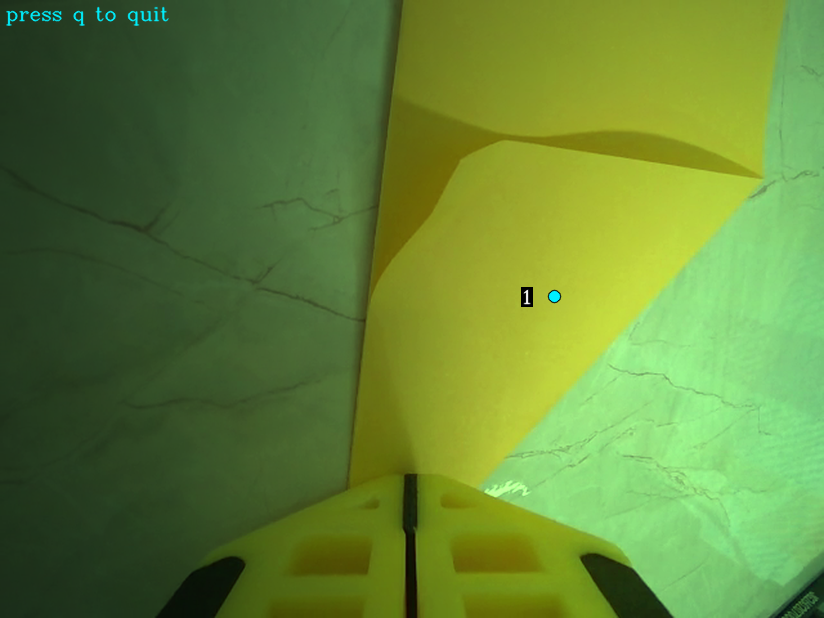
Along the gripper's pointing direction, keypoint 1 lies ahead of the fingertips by 2.1 centimeters.
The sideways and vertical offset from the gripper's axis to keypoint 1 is 2.8 centimeters to the right and 3.2 centimeters up.
